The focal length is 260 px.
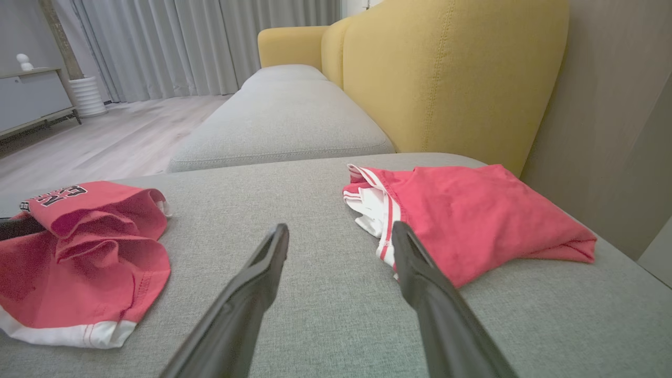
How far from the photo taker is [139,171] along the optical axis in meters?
1.353

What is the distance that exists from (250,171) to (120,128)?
99.25 inches

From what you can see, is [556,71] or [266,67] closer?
[556,71]

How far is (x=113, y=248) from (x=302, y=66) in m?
2.474

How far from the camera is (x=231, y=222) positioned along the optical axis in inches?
10.71

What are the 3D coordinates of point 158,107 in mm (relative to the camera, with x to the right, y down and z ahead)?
(-1948, -1121, 2779)

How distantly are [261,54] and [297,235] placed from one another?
2.853 m

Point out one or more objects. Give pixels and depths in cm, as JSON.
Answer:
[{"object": "yellow backrest", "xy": [447, 68], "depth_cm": 50.5}]

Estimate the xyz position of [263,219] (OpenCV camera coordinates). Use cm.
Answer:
(-7.9, 1.0, 27.7)

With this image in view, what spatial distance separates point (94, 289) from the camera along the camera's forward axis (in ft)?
0.627

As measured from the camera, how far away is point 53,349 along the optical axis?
16.4cm

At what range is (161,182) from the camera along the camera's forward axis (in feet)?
1.235

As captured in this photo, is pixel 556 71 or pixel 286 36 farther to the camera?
pixel 286 36

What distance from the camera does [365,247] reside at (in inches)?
9.54

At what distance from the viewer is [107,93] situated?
3.123 metres

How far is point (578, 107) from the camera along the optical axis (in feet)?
1.700

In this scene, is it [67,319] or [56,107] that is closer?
[67,319]

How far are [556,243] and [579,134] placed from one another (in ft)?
1.526
